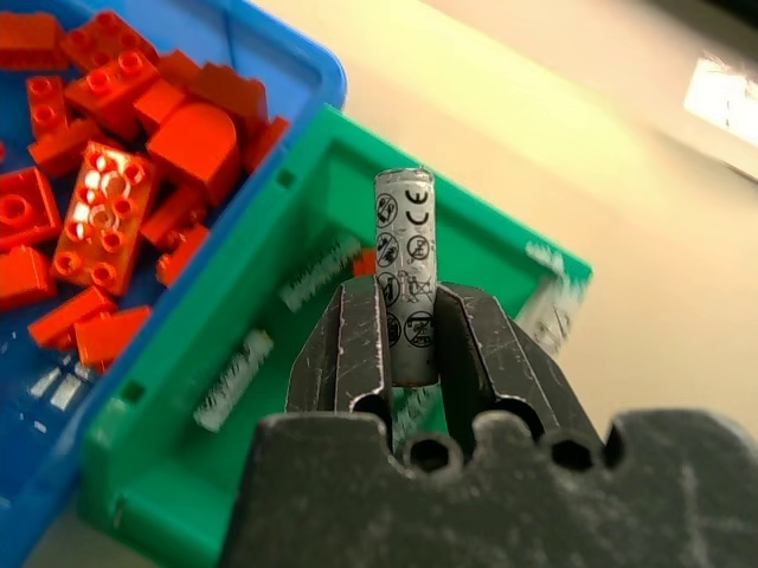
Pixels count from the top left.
1. As a shutter curtain closes across the frame starting from the left, which is hidden last, the small grey-silver battery at (406, 230) or the orange toy brick at (116, 182)?
The small grey-silver battery
2. If the picture were rotated 90 degrees to the right, would the orange toy brick at (116, 182) sit below or above the small grey-silver battery at (406, 230)?
Above
3. If you set aside whichever of the small grey-silver battery at (406, 230) and the orange toy brick at (116, 182) is farther from the camera, is the small grey-silver battery at (406, 230) what remains?
Yes
4. If one sentence says the shallow blue plastic bin at (230, 32) is not left of centre and another says the shallow blue plastic bin at (230, 32) is not right of centre, which sentence is correct, the second or the first?
The second
5. Suppose a cable pulls the orange toy brick at (116, 182) and the small grey-silver battery at (406, 230) toward the lens at the same speed. Does the small grey-silver battery at (406, 230) arrive first?
Yes
